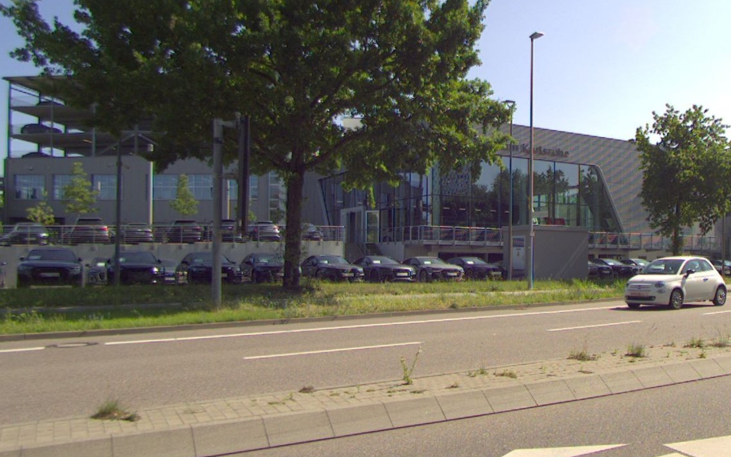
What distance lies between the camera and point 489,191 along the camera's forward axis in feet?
248

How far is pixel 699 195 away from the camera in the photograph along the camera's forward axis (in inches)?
1137

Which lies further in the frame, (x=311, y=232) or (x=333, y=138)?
(x=311, y=232)

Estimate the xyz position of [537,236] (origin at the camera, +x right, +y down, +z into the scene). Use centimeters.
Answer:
(845, 38, 3041)

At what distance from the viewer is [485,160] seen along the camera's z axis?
2191 centimetres

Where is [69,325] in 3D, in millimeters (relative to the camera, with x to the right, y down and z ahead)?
(-5744, 1855, 13331)

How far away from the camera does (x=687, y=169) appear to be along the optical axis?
28.9 m

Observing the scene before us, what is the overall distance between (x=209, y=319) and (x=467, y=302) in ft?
24.2

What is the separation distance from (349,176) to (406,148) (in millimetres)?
2912

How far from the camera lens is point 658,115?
3269cm

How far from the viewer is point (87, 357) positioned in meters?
9.26

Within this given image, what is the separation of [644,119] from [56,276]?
2857 centimetres

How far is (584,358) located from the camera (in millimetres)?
6850

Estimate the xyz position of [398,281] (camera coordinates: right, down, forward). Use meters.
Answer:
(1.33, 1.99, 24.64)

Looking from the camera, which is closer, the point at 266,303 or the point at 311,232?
the point at 266,303

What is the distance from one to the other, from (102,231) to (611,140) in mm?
40590

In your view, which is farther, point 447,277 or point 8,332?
point 447,277

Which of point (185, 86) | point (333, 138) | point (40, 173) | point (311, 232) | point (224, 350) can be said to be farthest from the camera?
point (40, 173)

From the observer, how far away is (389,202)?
51093mm

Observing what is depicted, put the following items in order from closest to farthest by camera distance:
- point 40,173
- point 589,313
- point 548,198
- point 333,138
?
point 589,313, point 333,138, point 548,198, point 40,173

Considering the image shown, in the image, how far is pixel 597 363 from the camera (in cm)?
651

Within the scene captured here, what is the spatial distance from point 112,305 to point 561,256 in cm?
2150

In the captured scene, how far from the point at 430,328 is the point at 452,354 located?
3321mm
